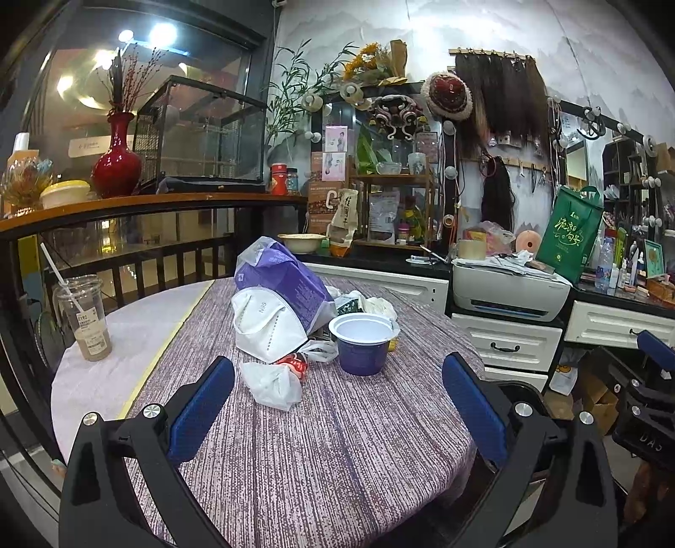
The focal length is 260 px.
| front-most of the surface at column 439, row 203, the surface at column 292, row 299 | surface at column 292, row 299 |
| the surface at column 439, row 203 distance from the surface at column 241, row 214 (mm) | 1201 |
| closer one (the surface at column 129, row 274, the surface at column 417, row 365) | surface at column 417, row 365 |
